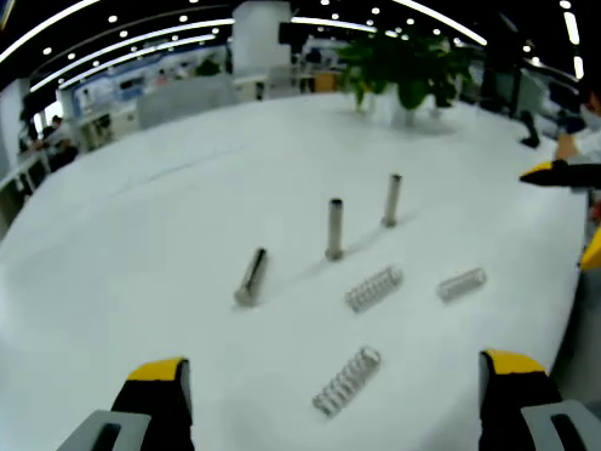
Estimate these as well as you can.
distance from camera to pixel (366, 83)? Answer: approx. 59.5 centimeters
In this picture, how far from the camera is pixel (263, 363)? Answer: approx. 15.5 centimeters
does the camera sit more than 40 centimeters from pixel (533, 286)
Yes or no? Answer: no
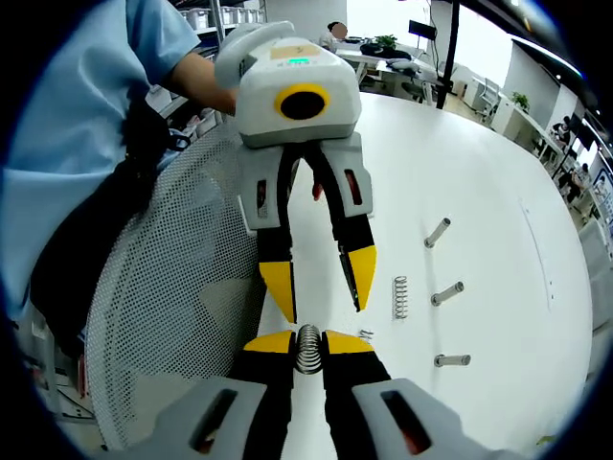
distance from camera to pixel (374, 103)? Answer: approx. 52.0 centimeters
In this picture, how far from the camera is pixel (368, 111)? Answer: approx. 47.9 centimeters
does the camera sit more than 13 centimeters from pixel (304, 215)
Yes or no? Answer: yes
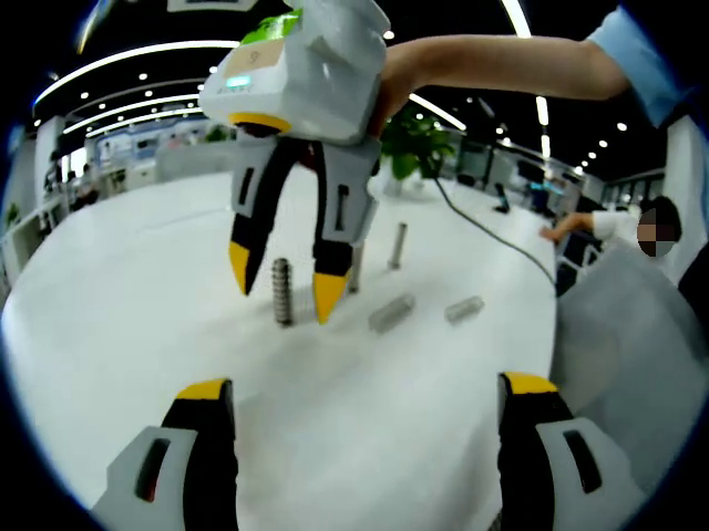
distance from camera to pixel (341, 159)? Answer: approx. 11.7 centimeters
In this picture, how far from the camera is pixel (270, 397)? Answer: approx. 12.7 centimeters
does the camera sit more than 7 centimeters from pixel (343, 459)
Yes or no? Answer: yes
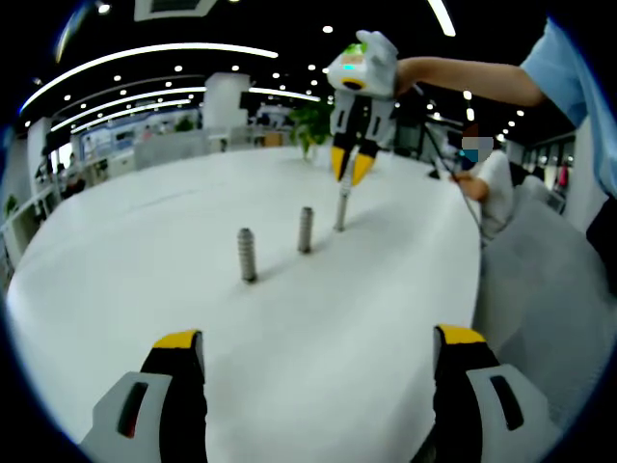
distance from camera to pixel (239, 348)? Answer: approx. 13.4 centimeters
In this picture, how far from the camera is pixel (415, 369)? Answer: approx. 12.4 centimeters
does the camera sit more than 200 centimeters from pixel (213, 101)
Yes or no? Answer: yes
